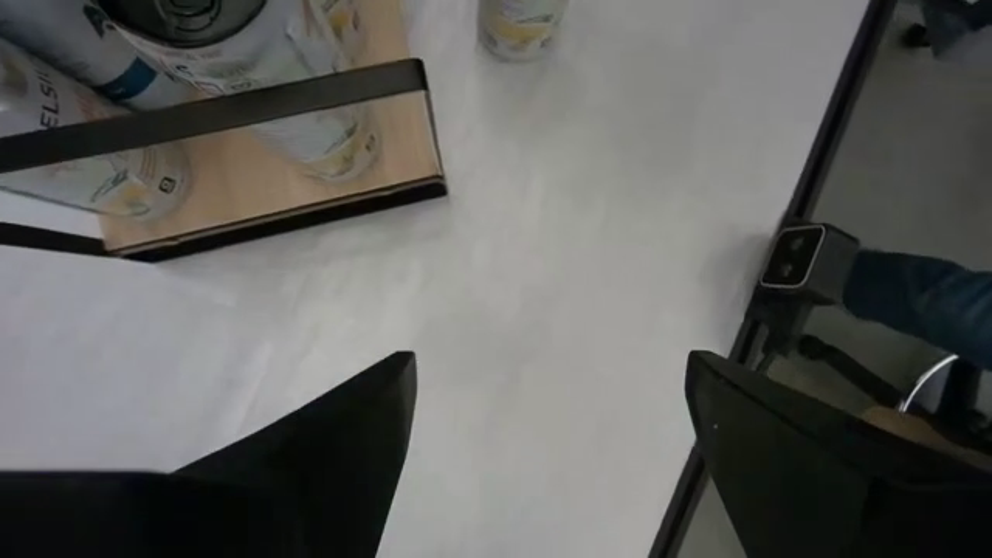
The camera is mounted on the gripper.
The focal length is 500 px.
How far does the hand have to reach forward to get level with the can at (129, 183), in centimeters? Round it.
around 15 centimeters
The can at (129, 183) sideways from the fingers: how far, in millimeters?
194 millimeters left
